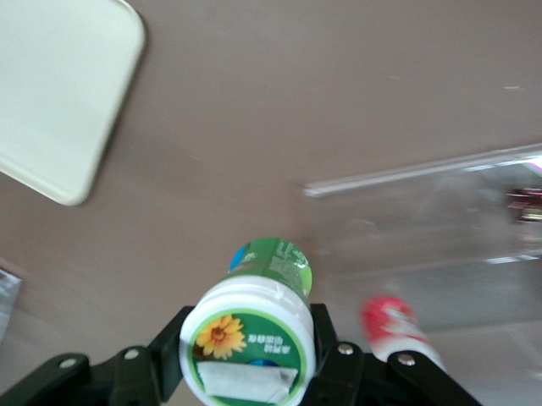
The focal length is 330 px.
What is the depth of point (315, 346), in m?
0.123
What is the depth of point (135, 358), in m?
0.101
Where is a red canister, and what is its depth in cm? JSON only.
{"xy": [394, 326], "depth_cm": 29.1}
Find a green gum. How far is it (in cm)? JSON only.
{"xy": [253, 326], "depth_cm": 11.8}
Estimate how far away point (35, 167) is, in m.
0.431
